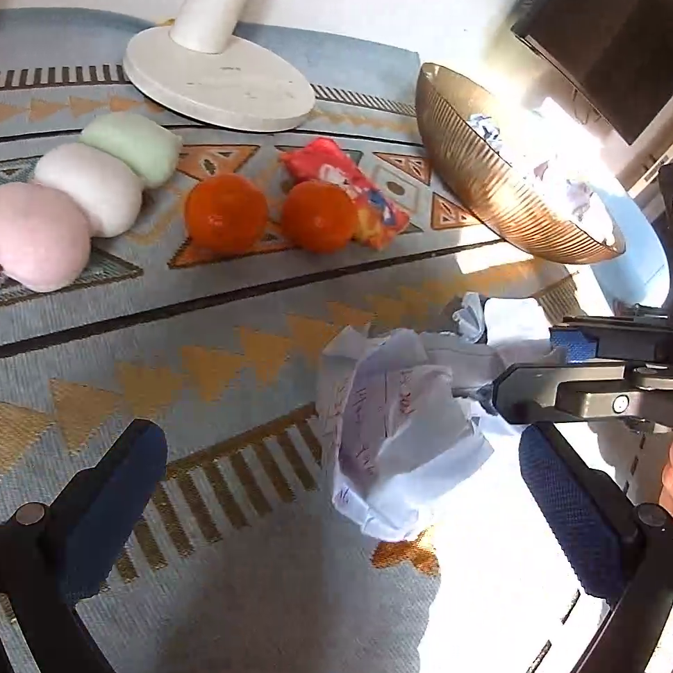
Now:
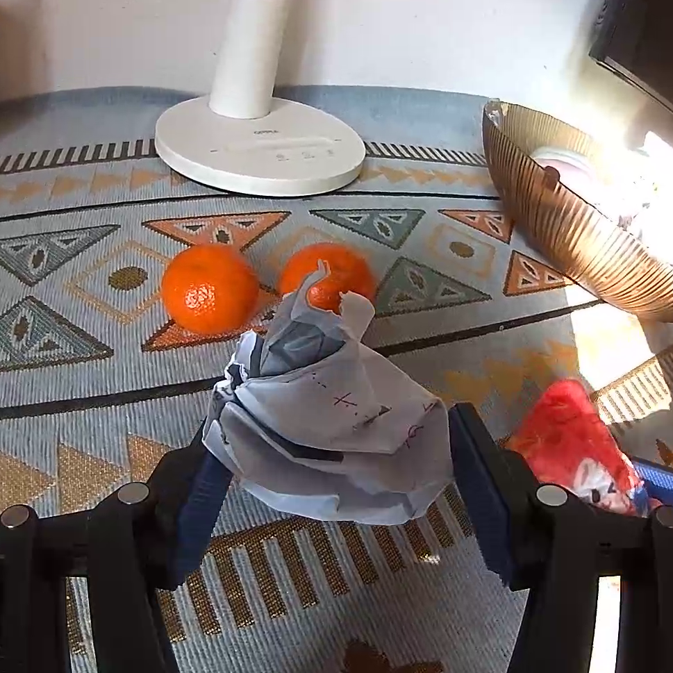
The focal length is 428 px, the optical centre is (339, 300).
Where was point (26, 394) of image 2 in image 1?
[66, 318]
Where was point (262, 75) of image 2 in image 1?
[231, 15]
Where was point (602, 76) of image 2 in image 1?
[516, 47]
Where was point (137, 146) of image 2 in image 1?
[105, 71]
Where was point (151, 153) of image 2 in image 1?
[121, 80]
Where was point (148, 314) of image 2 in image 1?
[164, 235]
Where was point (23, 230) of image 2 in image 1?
[10, 153]
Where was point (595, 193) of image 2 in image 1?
[509, 155]
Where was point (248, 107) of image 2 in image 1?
[214, 44]
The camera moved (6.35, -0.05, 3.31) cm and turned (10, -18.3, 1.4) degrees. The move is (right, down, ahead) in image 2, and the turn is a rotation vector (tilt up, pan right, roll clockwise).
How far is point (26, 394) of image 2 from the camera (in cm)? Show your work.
In image 1: (66, 318)
Lens distortion: too large to triangulate
Estimated depth ≈ 12.7 cm
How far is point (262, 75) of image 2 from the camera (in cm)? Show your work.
In image 1: (231, 15)
Lens distortion: too large to triangulate
Estimated depth ≈ 28.4 cm
